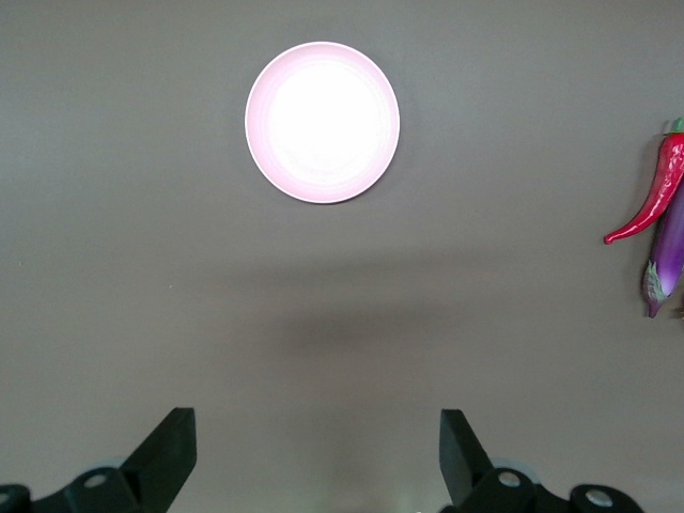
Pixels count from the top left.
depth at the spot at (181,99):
21.4 inches
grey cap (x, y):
Not in frame
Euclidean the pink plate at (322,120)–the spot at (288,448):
19.5 inches
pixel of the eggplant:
(665,258)
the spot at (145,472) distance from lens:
4.5 inches
